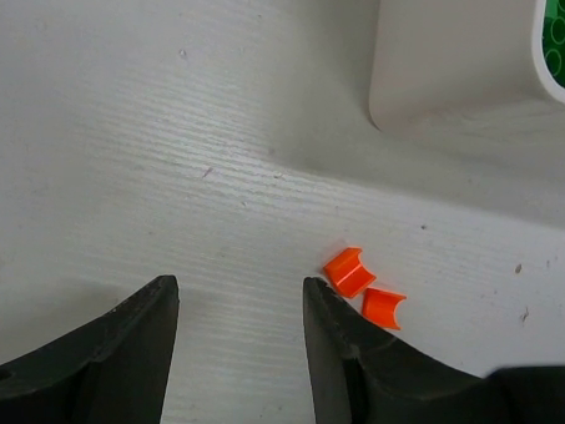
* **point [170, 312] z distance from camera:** 13.7 cm
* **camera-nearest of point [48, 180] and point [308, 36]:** point [48, 180]
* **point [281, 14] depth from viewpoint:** 20.2 cm
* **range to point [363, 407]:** 7.0 cm
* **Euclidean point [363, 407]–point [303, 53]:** 16.6 cm
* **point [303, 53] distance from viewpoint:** 20.6 cm
